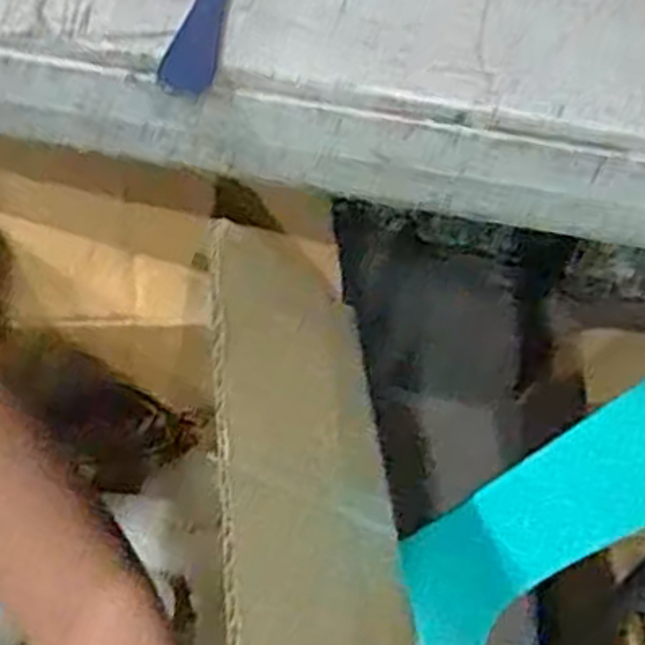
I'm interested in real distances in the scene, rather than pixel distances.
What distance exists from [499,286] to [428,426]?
280 mm

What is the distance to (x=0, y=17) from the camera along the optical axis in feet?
0.995

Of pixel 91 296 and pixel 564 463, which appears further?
pixel 564 463

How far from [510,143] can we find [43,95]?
150 millimetres

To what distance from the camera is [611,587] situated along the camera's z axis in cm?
82.1

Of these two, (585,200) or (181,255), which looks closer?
(585,200)

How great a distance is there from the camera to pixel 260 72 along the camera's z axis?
31.0 cm

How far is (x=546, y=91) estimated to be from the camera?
31.9 cm

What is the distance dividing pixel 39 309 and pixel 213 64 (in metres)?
0.129

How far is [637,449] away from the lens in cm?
43.3

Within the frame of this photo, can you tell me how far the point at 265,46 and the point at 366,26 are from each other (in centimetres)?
3.5

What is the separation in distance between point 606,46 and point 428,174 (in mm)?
73

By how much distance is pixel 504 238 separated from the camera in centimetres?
125.6

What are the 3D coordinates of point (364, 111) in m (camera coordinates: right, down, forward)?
(0.013, -0.066, 0.312)

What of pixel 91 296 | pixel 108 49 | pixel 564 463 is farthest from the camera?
pixel 564 463

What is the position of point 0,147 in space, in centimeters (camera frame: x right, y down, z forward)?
(-12.8, -7.0, 38.4)

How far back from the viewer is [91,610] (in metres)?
0.315

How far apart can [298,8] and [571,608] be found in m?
0.665

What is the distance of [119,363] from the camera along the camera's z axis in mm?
412

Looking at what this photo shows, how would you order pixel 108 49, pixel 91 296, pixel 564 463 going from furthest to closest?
pixel 564 463
pixel 91 296
pixel 108 49

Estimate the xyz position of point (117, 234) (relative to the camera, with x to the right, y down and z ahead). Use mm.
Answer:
(-82, -35, 392)

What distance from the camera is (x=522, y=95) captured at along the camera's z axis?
0.318 m

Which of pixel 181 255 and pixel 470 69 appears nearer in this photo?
pixel 470 69
